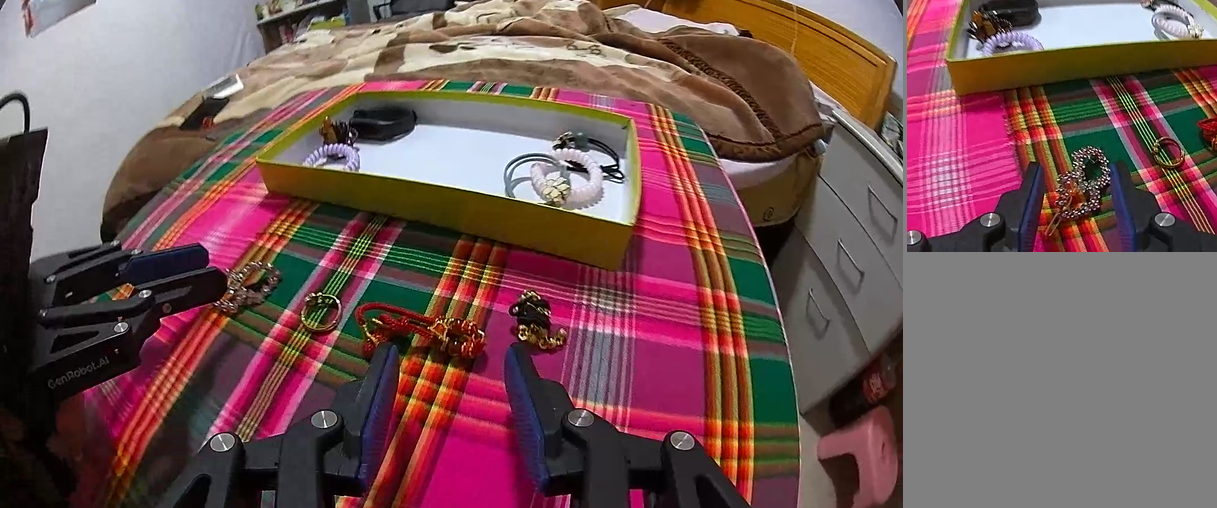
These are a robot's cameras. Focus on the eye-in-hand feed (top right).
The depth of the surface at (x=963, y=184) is 151 mm.
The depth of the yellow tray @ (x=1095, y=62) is 199 mm.
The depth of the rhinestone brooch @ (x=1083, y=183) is 143 mm.
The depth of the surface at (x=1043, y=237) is 132 mm.
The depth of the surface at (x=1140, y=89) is 205 mm.
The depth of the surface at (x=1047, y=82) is 205 mm.
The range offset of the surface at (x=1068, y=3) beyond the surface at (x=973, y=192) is 152 mm.
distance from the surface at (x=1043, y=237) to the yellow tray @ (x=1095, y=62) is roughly 132 mm
